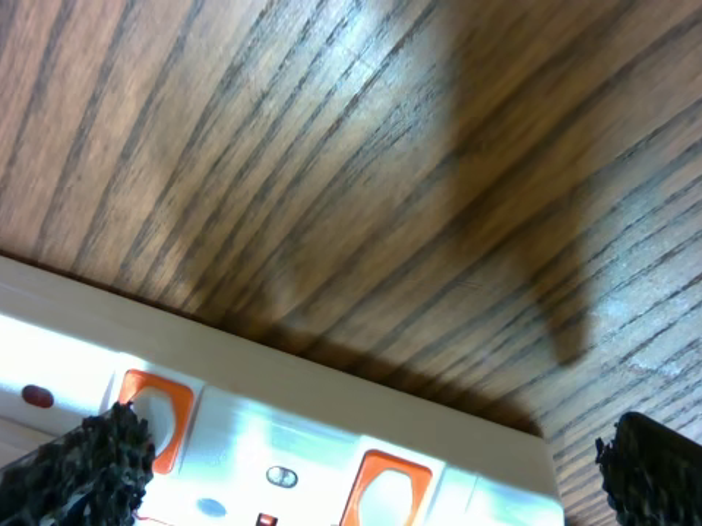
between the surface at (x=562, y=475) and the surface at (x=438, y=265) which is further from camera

surface at (x=562, y=475)

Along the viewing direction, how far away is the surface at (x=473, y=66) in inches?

3

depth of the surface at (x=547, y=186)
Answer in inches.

3

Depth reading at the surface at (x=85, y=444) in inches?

3

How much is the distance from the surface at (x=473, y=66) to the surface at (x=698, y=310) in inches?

3

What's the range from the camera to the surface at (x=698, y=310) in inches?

4

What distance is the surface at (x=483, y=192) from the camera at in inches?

4

